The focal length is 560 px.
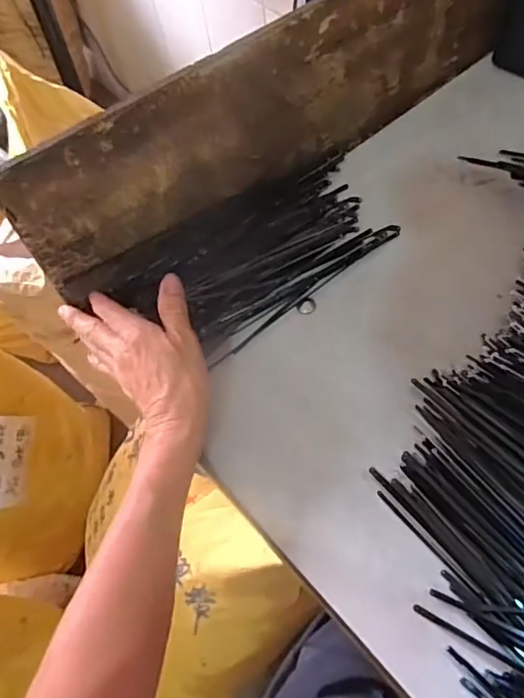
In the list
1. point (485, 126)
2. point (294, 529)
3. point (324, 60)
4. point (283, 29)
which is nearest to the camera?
point (294, 529)

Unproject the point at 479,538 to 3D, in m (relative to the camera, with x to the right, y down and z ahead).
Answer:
(0.144, 0.124, 0.363)

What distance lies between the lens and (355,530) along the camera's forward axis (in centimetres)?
37.8

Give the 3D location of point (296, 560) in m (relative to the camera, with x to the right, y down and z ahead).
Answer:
(0.024, 0.139, 0.374)

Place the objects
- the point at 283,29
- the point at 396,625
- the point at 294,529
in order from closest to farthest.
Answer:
1. the point at 396,625
2. the point at 294,529
3. the point at 283,29

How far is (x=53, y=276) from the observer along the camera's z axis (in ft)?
1.434

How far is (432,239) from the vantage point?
1.630 feet

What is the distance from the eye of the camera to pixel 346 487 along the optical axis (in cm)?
39.5

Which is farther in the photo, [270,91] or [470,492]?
[270,91]

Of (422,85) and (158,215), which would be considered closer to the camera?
(158,215)

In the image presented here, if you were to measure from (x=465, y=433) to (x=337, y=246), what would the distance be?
198 millimetres

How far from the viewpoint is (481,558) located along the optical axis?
1.173 ft

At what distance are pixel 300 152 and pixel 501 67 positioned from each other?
0.907 feet

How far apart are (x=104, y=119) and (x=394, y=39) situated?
0.300 metres

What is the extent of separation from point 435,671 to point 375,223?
1.139 feet

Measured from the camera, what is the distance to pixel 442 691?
32.9 cm

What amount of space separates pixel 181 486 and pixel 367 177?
1.128 feet

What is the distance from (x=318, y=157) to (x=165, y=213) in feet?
0.587

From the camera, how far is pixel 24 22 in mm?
1526

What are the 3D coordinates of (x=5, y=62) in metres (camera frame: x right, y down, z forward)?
(-0.452, -0.511, 1.011)

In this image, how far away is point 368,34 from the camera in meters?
0.491

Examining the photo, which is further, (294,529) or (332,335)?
(332,335)

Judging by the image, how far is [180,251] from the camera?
18.86 inches
